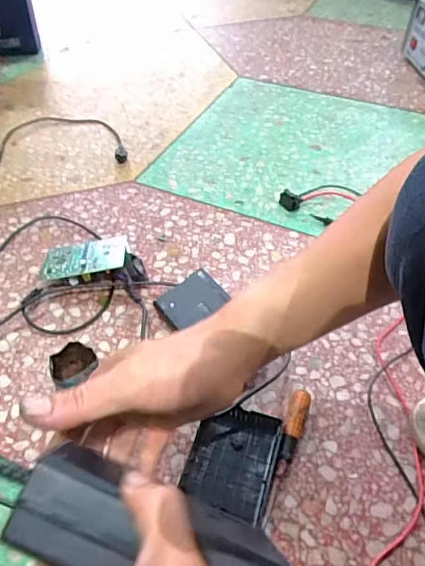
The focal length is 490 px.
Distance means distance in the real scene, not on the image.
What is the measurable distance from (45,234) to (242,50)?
91.2cm

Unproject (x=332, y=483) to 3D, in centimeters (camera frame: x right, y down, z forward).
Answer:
(12.6, 21.1, 51.7)

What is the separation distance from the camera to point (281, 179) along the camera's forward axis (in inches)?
36.05

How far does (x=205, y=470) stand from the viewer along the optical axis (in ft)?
1.701

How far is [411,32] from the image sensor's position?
4.232 feet

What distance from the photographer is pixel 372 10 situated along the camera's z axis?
5.400ft

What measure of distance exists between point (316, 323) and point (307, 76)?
1143 mm

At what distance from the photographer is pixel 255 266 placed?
2.448 ft

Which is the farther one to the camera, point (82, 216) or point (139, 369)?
point (82, 216)

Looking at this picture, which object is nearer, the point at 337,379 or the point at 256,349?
the point at 256,349

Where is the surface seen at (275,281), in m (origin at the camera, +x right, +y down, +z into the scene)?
(0.041, -0.001, 0.317)

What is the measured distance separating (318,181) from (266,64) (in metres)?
0.587

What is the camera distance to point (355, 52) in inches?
54.95

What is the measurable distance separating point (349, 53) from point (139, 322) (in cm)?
113.5

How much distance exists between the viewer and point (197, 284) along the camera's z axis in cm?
65.4

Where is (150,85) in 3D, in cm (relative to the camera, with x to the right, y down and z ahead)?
(-15.7, -50.1, 121.7)

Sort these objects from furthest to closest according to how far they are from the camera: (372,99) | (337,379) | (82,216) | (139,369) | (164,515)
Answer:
1. (372,99)
2. (82,216)
3. (337,379)
4. (139,369)
5. (164,515)

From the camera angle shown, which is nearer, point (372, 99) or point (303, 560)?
point (303, 560)

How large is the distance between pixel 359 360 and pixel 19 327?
0.453 metres

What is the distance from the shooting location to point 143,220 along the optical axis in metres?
0.829

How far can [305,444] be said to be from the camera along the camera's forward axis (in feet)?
1.787

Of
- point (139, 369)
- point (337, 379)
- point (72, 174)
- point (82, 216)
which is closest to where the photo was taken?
point (139, 369)

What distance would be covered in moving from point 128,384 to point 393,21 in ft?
5.542
